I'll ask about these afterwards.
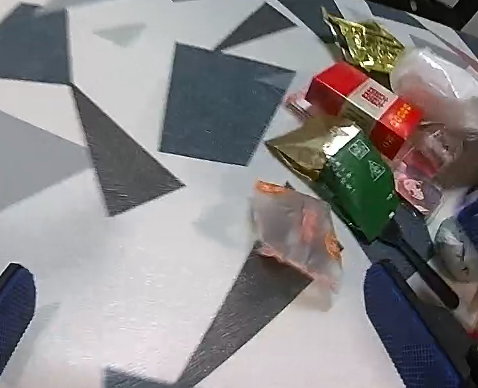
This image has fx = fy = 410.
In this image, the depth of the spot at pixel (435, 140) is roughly 312 millimetres.
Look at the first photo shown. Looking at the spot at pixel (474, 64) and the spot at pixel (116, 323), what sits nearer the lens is the spot at pixel (116, 323).
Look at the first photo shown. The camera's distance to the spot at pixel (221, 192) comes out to 271 millimetres.
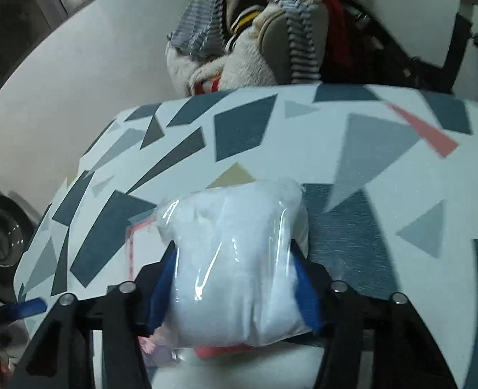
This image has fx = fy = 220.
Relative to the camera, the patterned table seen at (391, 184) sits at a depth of 169 millimetres.
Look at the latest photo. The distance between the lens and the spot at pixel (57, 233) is 296 millimetres.
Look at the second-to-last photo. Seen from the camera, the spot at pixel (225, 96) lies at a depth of 334 millimetres.
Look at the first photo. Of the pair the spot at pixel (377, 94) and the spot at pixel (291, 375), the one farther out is the spot at pixel (377, 94).
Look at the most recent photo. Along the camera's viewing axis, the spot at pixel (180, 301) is 89 millimetres out.
